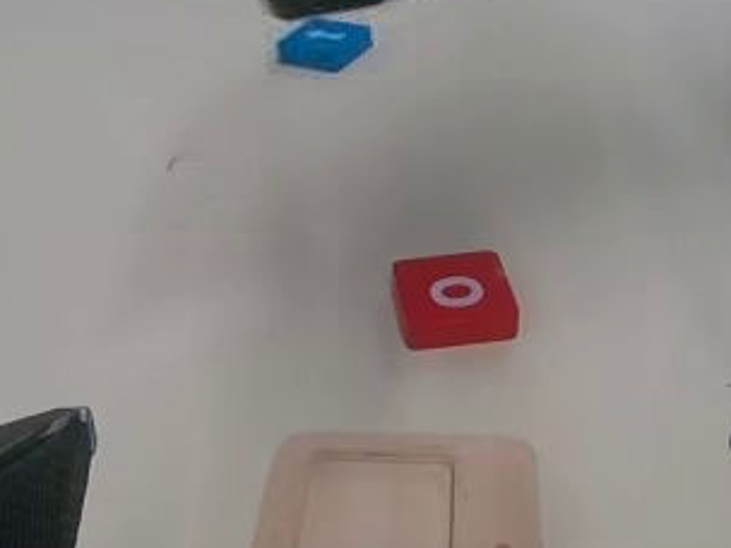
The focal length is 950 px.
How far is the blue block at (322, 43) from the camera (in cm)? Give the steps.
Physical span ≈ 3.9 cm
Endpoints: (280, 38), (369, 49)
Span in pixels = √((369 - 280)² + (49 - 38)²) = 90 px
Depth = focal length · physical span / span in pixels = 950 · 3.9 / 90 = 41.2 cm
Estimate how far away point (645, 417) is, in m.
0.228
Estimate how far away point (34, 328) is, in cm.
27.6
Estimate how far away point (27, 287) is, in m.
0.293
